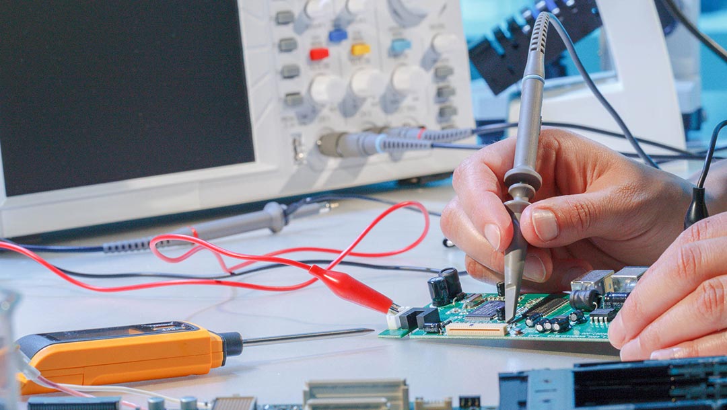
A gripper closing on the measuring probe at (139, 353) needs an opening of about 25 mm.
In the real world, the longest dimension of the measuring probe at (139, 353) is about 152 mm.
From the image, the width of the black connector at (696, 208) is estimated at 10 mm.
